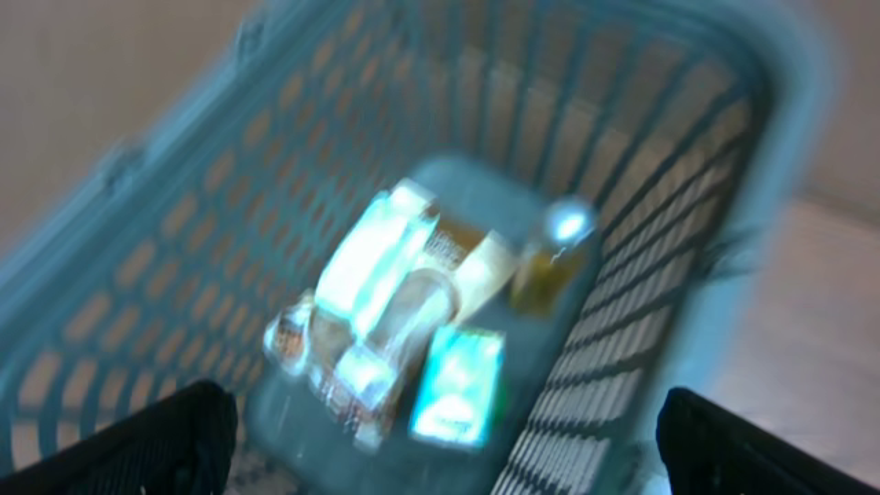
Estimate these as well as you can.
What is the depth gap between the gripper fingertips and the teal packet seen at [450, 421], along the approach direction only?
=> 14.8 centimeters from the fingertips.
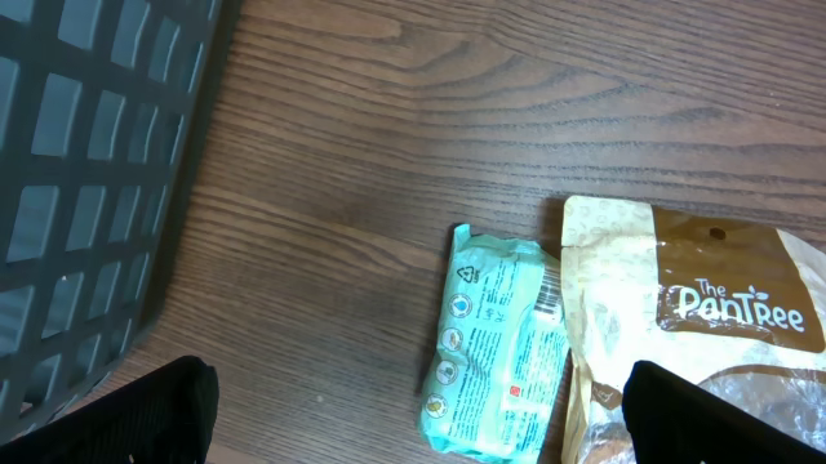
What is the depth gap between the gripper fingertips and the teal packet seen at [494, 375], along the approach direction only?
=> 9.8 centimeters from the fingertips.
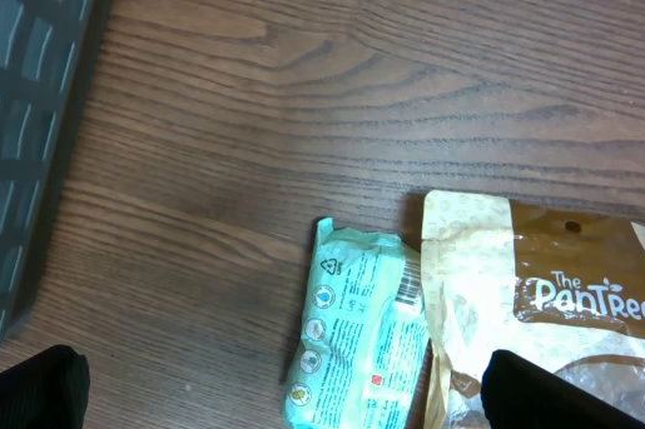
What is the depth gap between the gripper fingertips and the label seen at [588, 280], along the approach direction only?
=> 9.4 centimeters from the fingertips.
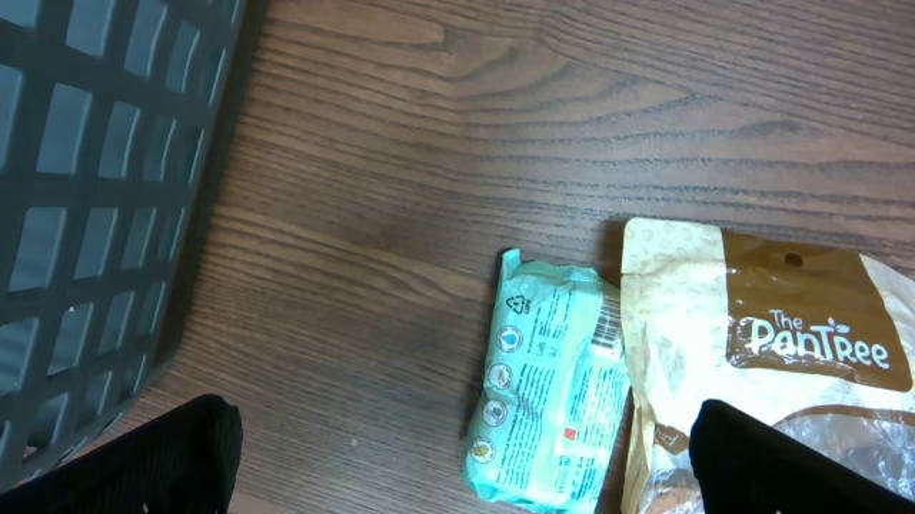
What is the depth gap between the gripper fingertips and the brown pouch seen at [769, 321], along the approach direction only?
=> 9.5 centimeters from the fingertips.
